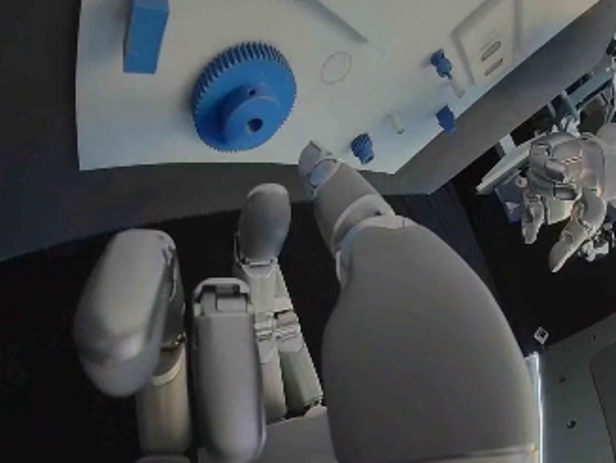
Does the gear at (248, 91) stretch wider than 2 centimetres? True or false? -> True.
